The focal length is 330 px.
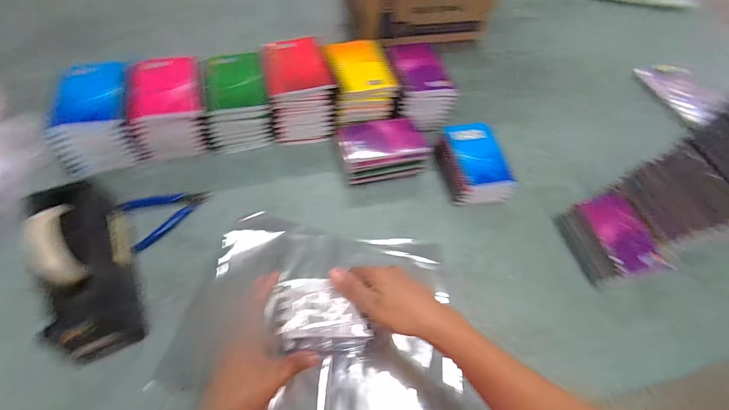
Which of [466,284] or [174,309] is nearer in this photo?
[174,309]

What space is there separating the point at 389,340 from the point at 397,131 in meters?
0.343

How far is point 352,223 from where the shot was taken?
55.6 centimetres

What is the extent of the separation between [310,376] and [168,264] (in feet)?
0.819

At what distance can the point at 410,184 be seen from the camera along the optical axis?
0.588m

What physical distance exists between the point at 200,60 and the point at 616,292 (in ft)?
2.536

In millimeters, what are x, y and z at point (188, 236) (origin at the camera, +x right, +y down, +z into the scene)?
(-263, 48, 492)

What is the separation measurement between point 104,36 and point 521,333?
1.172 meters

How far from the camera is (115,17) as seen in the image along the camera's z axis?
0.916 meters

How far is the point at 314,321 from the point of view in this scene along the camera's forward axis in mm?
329

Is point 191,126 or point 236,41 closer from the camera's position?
point 191,126

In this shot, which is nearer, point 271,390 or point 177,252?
point 271,390

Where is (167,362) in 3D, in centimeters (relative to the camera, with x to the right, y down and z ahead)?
(-24.7, 19.7, 41.2)

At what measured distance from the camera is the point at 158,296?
1.446 feet

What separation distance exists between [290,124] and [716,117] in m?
0.605

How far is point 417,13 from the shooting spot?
29.99 inches

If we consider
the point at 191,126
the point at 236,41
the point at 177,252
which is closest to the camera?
the point at 177,252

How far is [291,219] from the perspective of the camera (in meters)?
0.544

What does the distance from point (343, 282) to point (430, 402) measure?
224mm

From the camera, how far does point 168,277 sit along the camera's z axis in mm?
455

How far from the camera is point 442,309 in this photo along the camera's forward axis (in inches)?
12.28

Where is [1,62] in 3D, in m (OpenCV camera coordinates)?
(-0.720, -0.283, 0.652)

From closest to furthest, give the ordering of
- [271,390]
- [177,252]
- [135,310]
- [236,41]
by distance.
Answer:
[271,390]
[135,310]
[177,252]
[236,41]
